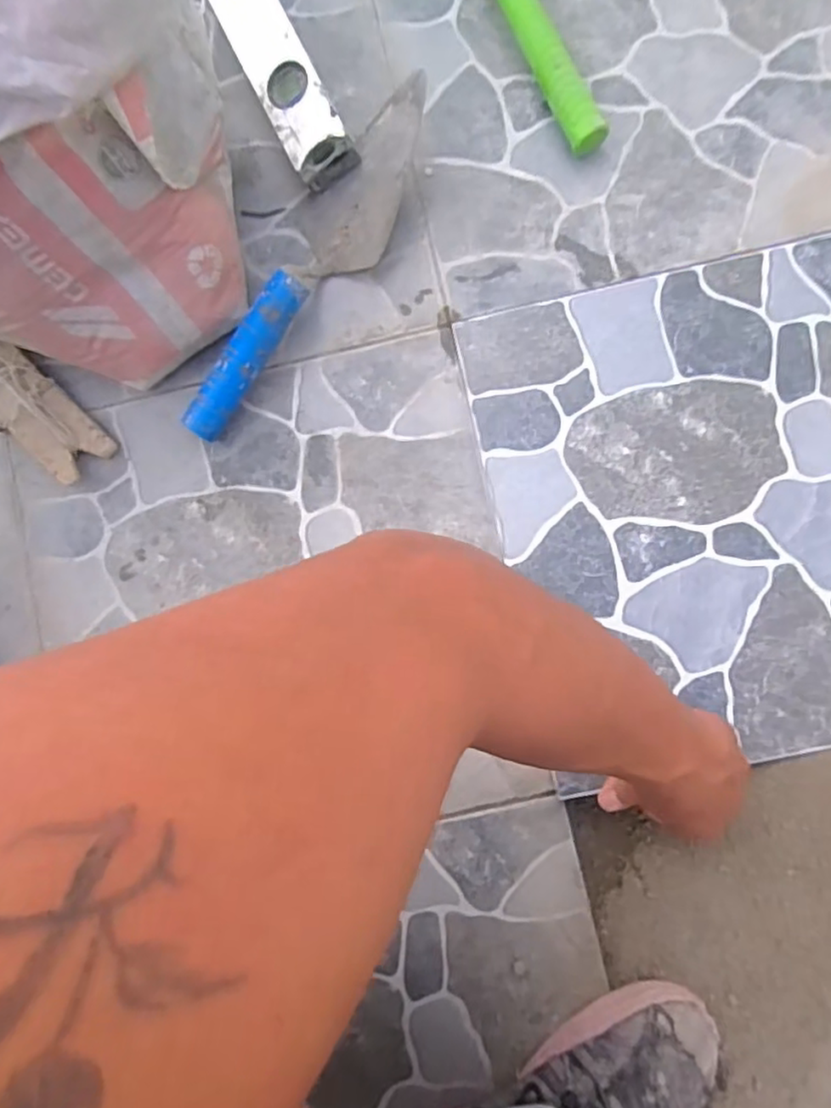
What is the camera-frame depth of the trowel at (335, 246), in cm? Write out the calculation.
Opposite edges: (419, 72), (201, 439)
Actual size across the view ≈ 34.8 cm
Size in the image = sqrt((419 - 201)^2 + (439 - 72)^2) = 427 px
Focal length ≈ 640 px
Distance = focal length * actual size / size in the image = 640 * 34.8 / 427 = 52.2 cm
